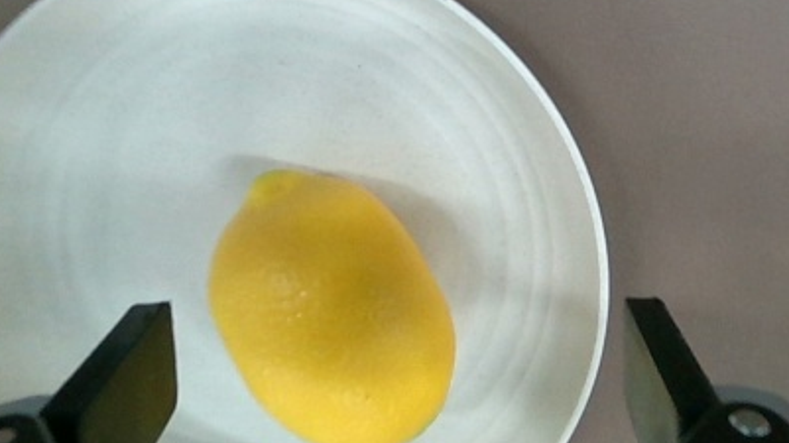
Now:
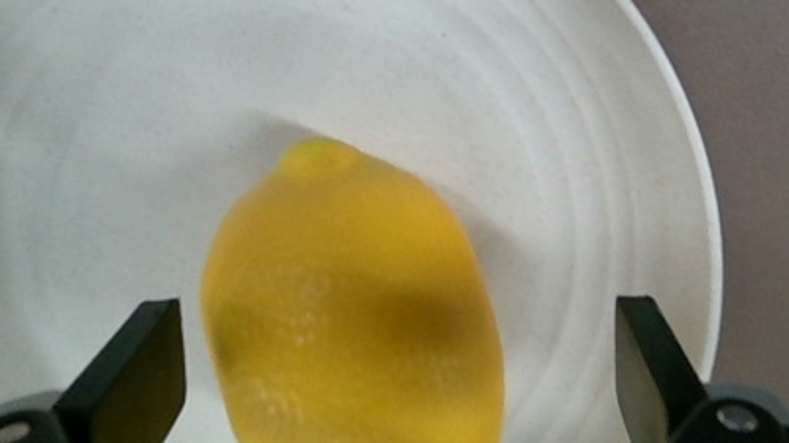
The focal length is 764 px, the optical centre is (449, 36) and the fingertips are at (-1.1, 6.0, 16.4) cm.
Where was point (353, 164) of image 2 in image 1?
[296, 186]
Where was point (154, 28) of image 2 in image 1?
[146, 110]
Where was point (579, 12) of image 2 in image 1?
[448, 31]
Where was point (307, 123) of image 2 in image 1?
[274, 155]
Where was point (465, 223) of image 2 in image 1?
[403, 209]
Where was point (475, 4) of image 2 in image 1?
[377, 38]
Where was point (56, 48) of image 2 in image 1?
[78, 142]
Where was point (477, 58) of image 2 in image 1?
[389, 78]
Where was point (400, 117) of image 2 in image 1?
[342, 136]
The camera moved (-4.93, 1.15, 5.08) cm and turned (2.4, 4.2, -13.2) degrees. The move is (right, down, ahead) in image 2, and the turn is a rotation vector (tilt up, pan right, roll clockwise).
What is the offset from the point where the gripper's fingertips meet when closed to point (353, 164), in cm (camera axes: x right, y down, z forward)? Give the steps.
Same point in image 1: (296, 186)
Lens distortion: small
Without the rotation = (296, 186) rotated by (-2.4, -4.2, 13.2) degrees = (201, 176)
Shift in x = 201 - 353 = -152 px
Pixels from centre = 201 - 449 = -248 px
Depth = (focal length · move right - pixels from centre · move ahead) / shift = (764 · (-4.93) - (-248) · 5.08) / (-152) = (-3766.52 - (-1259.84)) / (-152) = -2506.68 / (-152) = 16.5 cm
Right of the camera = (x - centre x) · depth / focal length = (353 - 449) · 16.5 / 764 = -2.1 cm
Down from the camera = (y - centre y) · depth / focal length = (164 - 36) · 16.5 / 764 = 2.8 cm
Offset = (right, down, depth) - fingertips = (-2.1, 2.8, 16.5) - (-1.1, 6.0, 16.4) = (-1.0, -3.2, 0.1) cm
Between the fingers? no
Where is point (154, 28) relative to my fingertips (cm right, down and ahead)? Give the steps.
Same point in image 1: (146, 110)
Lens distortion: small
Without the rotation = (146, 110) rotated by (-2.4, -4.2, 13.2) degrees = (65, 65)
Shift in x = 65 - 154 = -89 px
Pixels from centre = 65 - 449 = -384 px
Depth = (focal length · move right - pixels from centre · move ahead) / shift = (764 · (-4.93) - (-384) · 5.08) / (-89) = (-3766.52 - (-1950.72)) / (-89) = -1815.8 / (-89) = 20.4 cm
Right of the camera = (x - centre x) · depth / focal length = (154 - 449) · 20.4 / 764 = -7.9 cm
Down from the camera = (y - centre y) · depth / focal length = (28 - 36) · 20.4 / 764 = -0.2 cm
Offset = (right, down, depth) - fingertips = (-7.9, -0.2, 20.4) - (-1.1, 6.0, 16.4) = (-6.8, -6.2, 4.0) cm
Between the fingers? no
